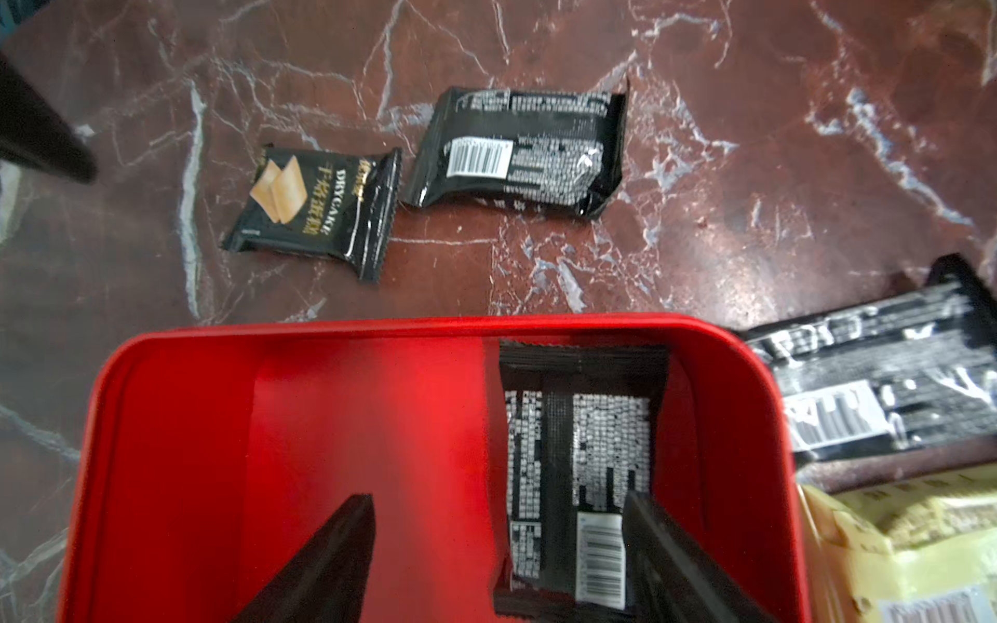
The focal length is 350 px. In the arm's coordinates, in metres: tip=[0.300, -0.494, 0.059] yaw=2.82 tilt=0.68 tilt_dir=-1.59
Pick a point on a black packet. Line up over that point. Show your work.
Black packet: pixel (517, 150)
Going straight down, the gripper lands at: (511, 484)
Error right in the picture ~ 0.003 m
Error up in the picture ~ 0.114 m
Picture right, in the arm's axes = (cos(yaw), sin(yaw)) = (cos(2.82), sin(2.82)) = (-0.949, 0.316)
Picture up, in the arm's axes = (-sin(yaw), cos(yaw)) = (-0.316, -0.949)
Move = error right * picture right + error up * picture up = 0.003 * (-0.949, 0.316) + 0.114 * (-0.316, -0.949) = (-0.039, -0.107) m
New position = tip + move = (0.300, -0.494) + (-0.039, -0.107) = (0.261, -0.601) m
Length of the move = sqrt((-0.039)**2 + (-0.107)**2) = 0.114 m
Already lined up (within 0.02 m)? 0.114 >= 0.02, so no
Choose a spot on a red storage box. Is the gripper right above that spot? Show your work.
Red storage box: pixel (244, 424)
Going straight down, the gripper lands at: (511, 484)
Error right in the picture ~ -0.119 m
Error up in the picture ~ 0.013 m
Picture right, in the arm's axes = (cos(yaw), sin(yaw)) = (cos(2.82), sin(2.82)) = (-0.949, 0.316)
Picture up, in the arm's axes = (-sin(yaw), cos(yaw)) = (-0.316, -0.949)
Move = error right * picture right + error up * picture up = -0.119 * (-0.949, 0.316) + 0.013 * (-0.316, -0.949) = (0.109, -0.050) m
New position = tip + move = (0.300, -0.494) + (0.109, -0.050) = (0.409, -0.544) m
Length of the move = sqrt(0.109**2 + (-0.050)**2) = 0.120 m
Lined up (within 0.02 m)? 0.120 >= 0.02, so no
